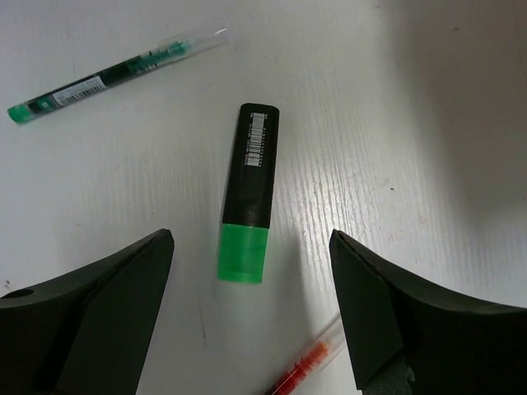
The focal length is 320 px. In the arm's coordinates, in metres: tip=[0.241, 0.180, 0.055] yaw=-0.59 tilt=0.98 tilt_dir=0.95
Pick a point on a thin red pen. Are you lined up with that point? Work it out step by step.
Thin red pen: at (300, 369)
Where the gripper would land if lowered vertically: (249, 237)
Gap right in the image ≈ 0.031 m
Gap up in the image ≈ -0.077 m
Image right, in the arm's axes = (cos(yaw), sin(yaw)) = (cos(-0.59), sin(-0.59)) = (0.831, -0.556)
Image up, in the arm's axes = (-sin(yaw), cos(yaw)) = (0.556, 0.831)
Move = gap right · image right + gap up · image up = 0.031 · (0.831, -0.556) + (-0.077) · (0.556, 0.831) = (-0.017, -0.081) m
Target = tip + move = (0.241, 0.180) + (-0.017, -0.081) = (0.224, 0.099) m
Distance to move = √((-0.017)² + (-0.081)²) = 0.083 m
Lined up (within 0.02 m)? 0.083 ≥ 0.02, so no
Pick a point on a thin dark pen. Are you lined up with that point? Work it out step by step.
Thin dark pen: at (115, 72)
Where the gripper would land if lowered vertically: (249, 237)
Gap right in the image ≈ -0.083 m
Gap up in the image ≈ 0.097 m
Image right, in the arm's axes = (cos(yaw), sin(yaw)) = (cos(-0.59), sin(-0.59)) = (0.831, -0.556)
Image up, in the arm's axes = (-sin(yaw), cos(yaw)) = (0.556, 0.831)
Move = gap right · image right + gap up · image up = -0.083 · (0.831, -0.556) + 0.097 · (0.556, 0.831) = (-0.015, 0.127) m
Target = tip + move = (0.241, 0.180) + (-0.015, 0.127) = (0.226, 0.307) m
Distance to move = √((-0.015)² + 0.127²) = 0.128 m
Lined up (within 0.02 m)? 0.128 ≥ 0.02, so no
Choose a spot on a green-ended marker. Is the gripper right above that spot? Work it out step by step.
Green-ended marker: at (250, 193)
Where the gripper would land if lowered vertically: (249, 237)
Gap right in the image ≈ 0.000 m
Gap up in the image ≈ 0.024 m
Image right, in the arm's axes = (cos(yaw), sin(yaw)) = (cos(-0.59), sin(-0.59)) = (0.831, -0.556)
Image up, in the arm's axes = (-sin(yaw), cos(yaw)) = (0.556, 0.831)
Move = gap right · image right + gap up · image up = 0.000 · (0.831, -0.556) + 0.024 · (0.556, 0.831) = (0.013, 0.020) m
Target = tip + move = (0.241, 0.180) + (0.013, 0.020) = (0.254, 0.200) m
Distance to move = √(0.013² + 0.020²) = 0.024 m
Lined up (within 0.02 m)? 0.024 ≥ 0.02, so no
